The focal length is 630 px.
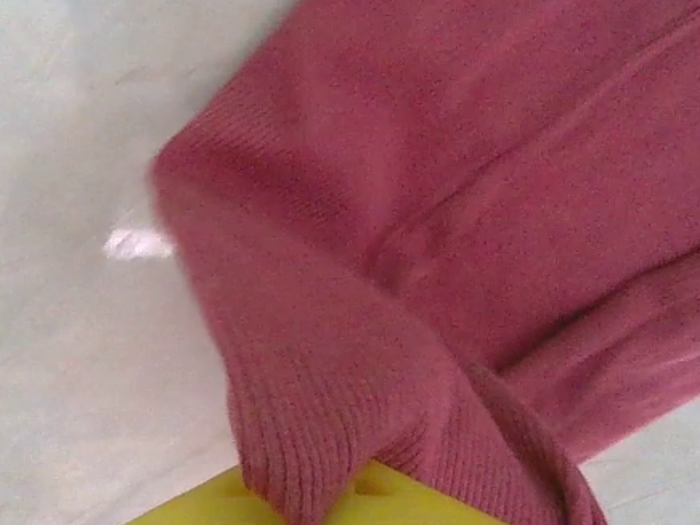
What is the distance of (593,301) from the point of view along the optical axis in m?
0.202

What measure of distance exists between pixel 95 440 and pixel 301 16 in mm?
142

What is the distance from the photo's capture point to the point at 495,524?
0.233 ft

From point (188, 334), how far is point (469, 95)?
102 millimetres

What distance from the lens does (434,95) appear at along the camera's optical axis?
159 millimetres

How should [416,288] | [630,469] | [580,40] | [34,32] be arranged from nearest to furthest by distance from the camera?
[34,32]
[580,40]
[416,288]
[630,469]

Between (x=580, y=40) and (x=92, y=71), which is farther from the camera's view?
(x=580, y=40)

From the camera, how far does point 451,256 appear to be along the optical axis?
184mm

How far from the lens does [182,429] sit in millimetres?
200

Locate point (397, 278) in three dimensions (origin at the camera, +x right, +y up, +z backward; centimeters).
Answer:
(1.3, -0.5, -18.1)

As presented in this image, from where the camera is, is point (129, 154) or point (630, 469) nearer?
point (129, 154)

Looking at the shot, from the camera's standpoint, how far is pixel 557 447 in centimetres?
18.7

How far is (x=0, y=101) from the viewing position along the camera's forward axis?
0.138 meters

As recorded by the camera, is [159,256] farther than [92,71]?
Yes

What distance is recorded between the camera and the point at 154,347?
18.2cm

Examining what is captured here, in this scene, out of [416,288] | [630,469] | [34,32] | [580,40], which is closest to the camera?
[34,32]

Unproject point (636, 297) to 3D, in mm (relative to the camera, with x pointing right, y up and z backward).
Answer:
(88, -11, -201)

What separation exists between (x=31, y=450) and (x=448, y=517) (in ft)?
0.539

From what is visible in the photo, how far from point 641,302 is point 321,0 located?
0.134 m

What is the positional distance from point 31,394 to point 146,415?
0.035 metres

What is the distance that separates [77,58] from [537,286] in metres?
0.142

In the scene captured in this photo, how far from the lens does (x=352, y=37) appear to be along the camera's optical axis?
147 mm

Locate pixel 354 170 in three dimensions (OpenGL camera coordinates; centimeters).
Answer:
(0.1, 2.3, -16.0)
